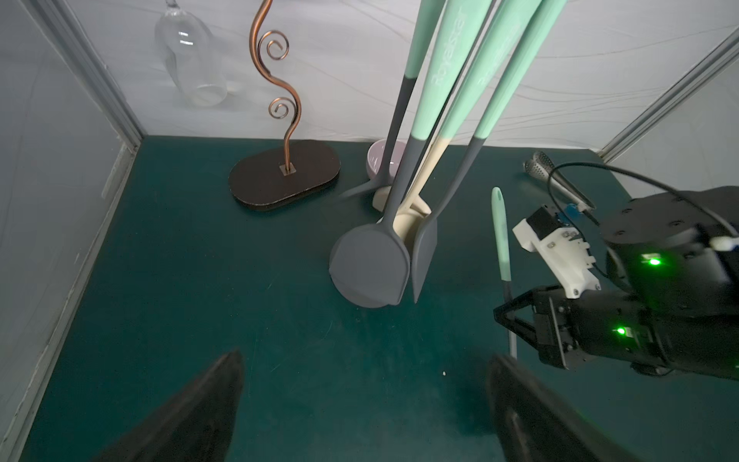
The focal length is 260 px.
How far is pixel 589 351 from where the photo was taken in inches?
9.14

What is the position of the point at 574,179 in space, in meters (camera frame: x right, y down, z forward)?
(0.531, -0.104, 0.655)

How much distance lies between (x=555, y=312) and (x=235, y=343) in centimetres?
38.4

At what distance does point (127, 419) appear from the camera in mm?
301

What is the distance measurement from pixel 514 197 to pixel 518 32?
0.523 m

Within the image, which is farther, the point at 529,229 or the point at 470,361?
the point at 470,361

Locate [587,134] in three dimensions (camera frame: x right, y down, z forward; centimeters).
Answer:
(59.9, -22.5, 69.8)

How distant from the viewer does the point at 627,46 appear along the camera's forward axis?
513mm

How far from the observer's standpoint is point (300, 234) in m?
0.458

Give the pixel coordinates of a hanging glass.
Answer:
[191, 60]

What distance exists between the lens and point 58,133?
38.6 centimetres

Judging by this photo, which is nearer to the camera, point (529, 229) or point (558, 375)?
point (529, 229)

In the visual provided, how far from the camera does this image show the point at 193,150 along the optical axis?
517 mm

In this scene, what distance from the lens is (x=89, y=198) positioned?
43.2 cm

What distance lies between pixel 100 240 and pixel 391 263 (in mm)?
473

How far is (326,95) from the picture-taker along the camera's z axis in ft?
1.679

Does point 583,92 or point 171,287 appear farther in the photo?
point 583,92

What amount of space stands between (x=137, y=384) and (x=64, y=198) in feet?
0.963
